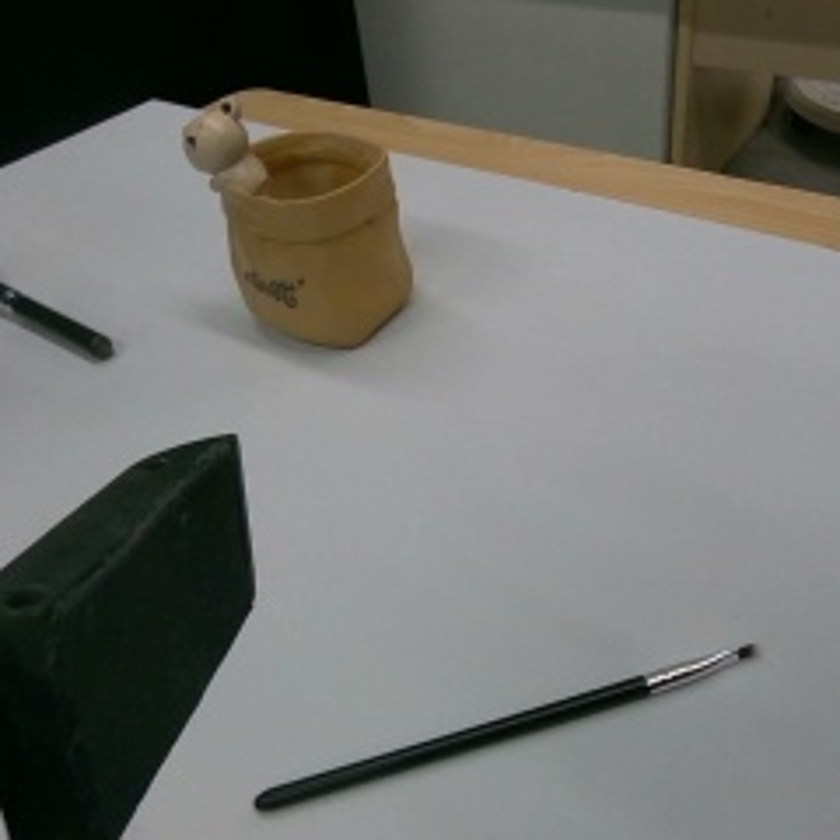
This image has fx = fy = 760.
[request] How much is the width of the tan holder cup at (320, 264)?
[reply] It measures about 7.6 cm.
